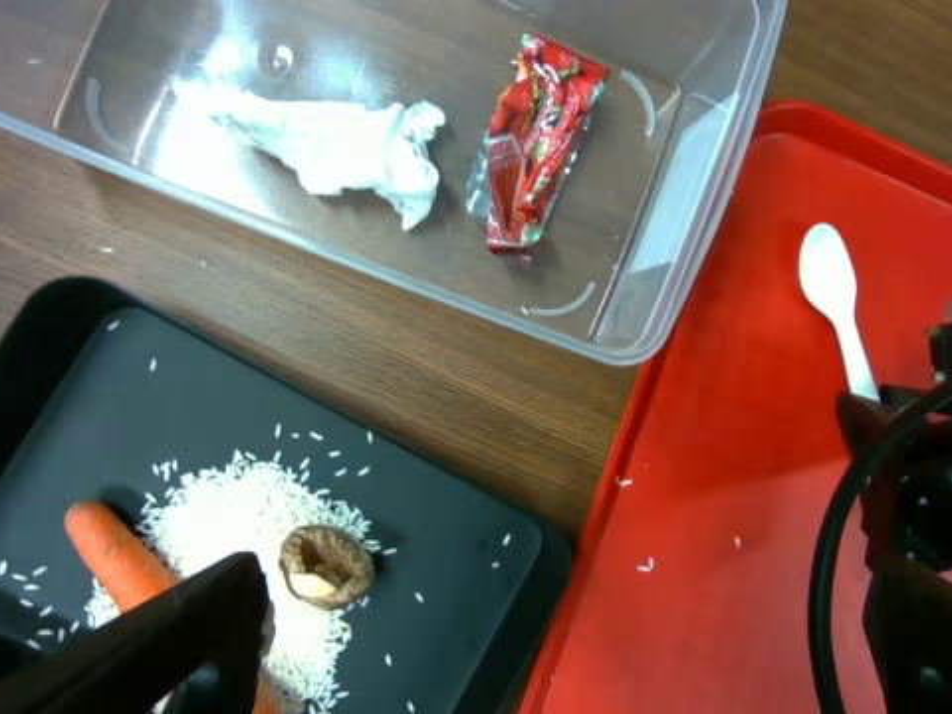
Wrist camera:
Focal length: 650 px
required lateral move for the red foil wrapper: left
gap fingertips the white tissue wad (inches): 10.5
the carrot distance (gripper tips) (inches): 11.5
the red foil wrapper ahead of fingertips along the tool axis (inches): 10.7
